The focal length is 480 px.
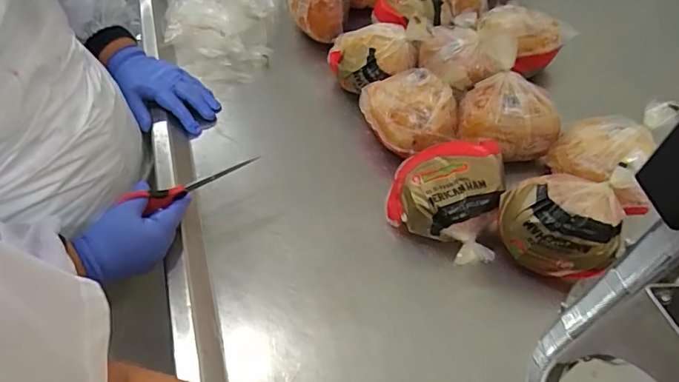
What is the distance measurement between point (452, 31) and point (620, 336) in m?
0.586

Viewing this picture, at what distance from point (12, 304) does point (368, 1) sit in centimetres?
83.0

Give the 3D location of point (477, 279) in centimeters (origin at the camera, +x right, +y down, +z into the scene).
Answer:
(17.8, 11.4, 62.3)

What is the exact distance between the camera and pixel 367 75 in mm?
758

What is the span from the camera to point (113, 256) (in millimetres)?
558

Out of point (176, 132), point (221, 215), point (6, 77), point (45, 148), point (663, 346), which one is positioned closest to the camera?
point (663, 346)

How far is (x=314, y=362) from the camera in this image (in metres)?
0.555

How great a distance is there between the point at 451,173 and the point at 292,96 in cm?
31.0

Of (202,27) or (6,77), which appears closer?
(6,77)

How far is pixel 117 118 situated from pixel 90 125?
0.056m

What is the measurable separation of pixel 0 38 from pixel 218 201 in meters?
0.307

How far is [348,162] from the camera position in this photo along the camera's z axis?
725 millimetres

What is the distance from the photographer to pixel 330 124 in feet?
2.523

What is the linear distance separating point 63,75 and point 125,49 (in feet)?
0.679

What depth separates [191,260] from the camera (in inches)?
24.23

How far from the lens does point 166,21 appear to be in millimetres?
884

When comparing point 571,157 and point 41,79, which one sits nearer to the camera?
point 41,79

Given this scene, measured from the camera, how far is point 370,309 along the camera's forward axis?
60.6 centimetres

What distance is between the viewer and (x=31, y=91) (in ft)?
1.682

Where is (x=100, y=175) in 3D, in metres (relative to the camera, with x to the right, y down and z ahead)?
(-0.300, -0.020, 0.606)

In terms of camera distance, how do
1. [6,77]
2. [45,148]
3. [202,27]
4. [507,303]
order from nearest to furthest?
[6,77]
[45,148]
[507,303]
[202,27]

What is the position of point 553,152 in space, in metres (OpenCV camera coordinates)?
(0.300, -0.053, 0.677)

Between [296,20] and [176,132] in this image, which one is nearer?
[176,132]
